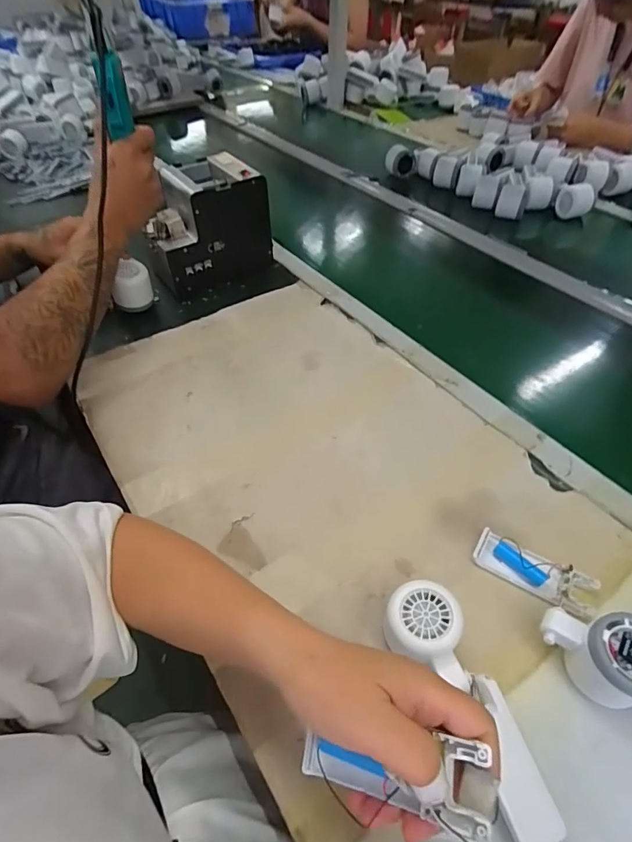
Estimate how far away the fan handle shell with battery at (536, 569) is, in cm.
39.9
